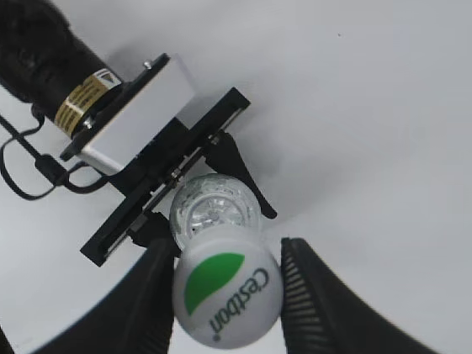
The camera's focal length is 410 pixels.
how far away is the white cap from the camera in this shot
A rough figure will do.
roughly 11 cm
width check, the white cap vs 1 cm: is it wider
Yes or no?
yes
